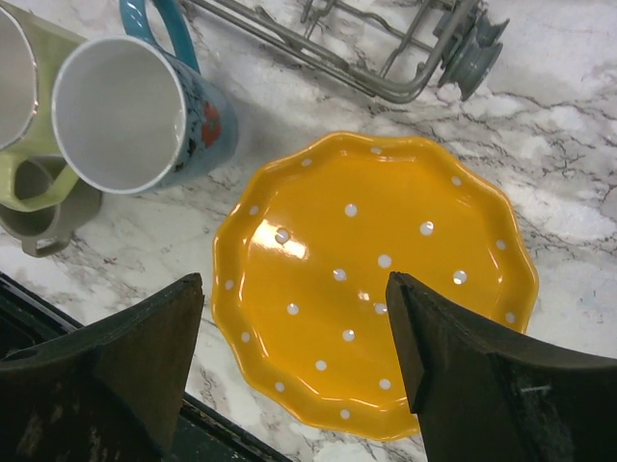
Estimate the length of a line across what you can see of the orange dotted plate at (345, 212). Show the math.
True size ≈ 19.2 cm
Edge pixels: (250, 382), (472, 174)
Size in pixels = √((472 − 250)² + (382 − 174)²) = 304 px
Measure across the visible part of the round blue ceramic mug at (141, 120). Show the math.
True size ≈ 8.2 cm
Edge pixels: (98, 39), (175, 184)
Size in pixels = √((175 − 98)² + (184 − 39)²) = 164 px
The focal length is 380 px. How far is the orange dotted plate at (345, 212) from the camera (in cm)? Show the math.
Distance from the camera = focal length × true size / size in pixels = 380 × 19.2 / 304 = 24.0 cm
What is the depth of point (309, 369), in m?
0.261
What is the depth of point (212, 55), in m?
0.285
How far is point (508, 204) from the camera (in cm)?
20.2
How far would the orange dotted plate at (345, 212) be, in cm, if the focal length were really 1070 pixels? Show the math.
Distance from the camera = focal length × true size / size in pixels = 1070 × 19.2 / 304 = 67.6 cm
